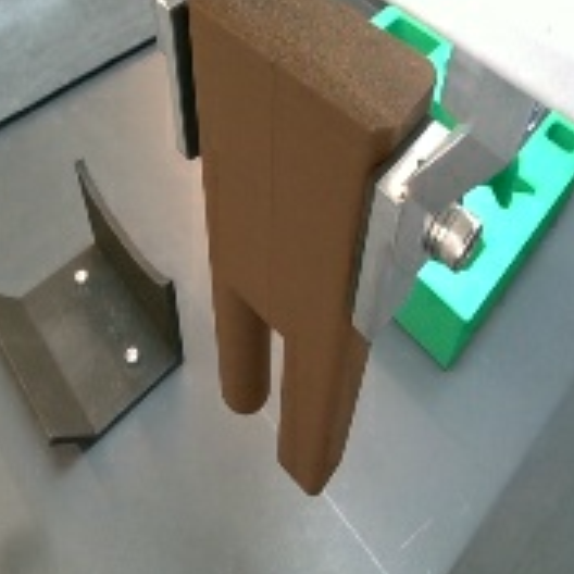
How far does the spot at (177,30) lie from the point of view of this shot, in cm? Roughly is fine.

13 centimetres

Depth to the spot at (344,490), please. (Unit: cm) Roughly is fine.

35 centimetres

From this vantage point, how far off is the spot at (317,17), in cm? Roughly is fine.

12 centimetres

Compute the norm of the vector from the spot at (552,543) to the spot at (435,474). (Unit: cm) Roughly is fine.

8 centimetres

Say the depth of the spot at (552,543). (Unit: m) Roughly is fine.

0.30 metres

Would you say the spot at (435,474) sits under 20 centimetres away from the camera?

No

